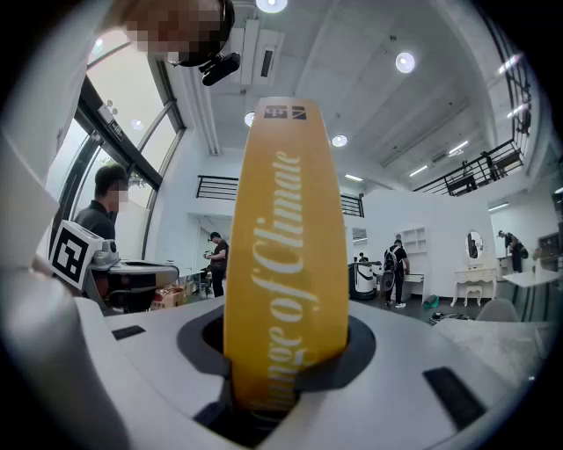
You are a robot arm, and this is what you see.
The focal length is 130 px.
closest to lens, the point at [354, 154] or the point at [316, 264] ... The point at [316, 264].
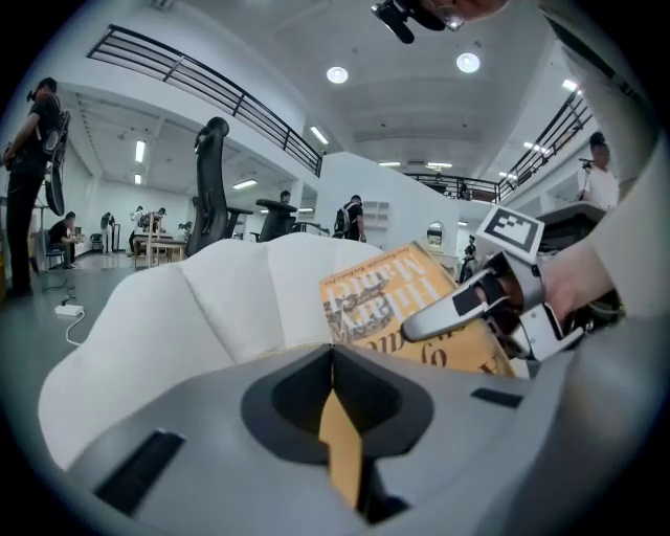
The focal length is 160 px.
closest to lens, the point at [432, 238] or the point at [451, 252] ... The point at [451, 252].
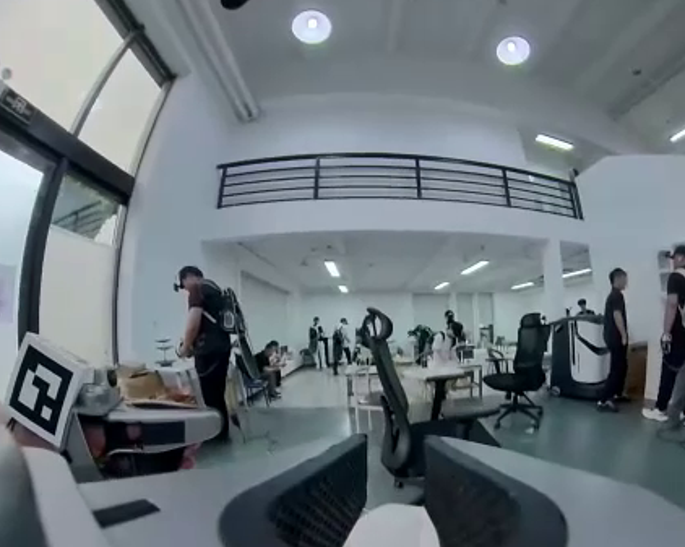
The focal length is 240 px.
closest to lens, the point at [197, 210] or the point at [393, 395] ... The point at [393, 395].
